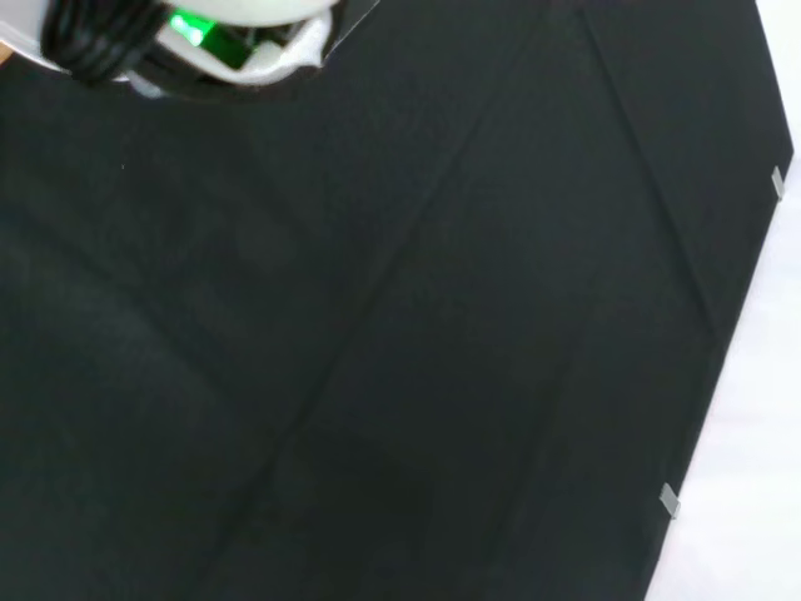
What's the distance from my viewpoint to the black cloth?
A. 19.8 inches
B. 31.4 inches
A
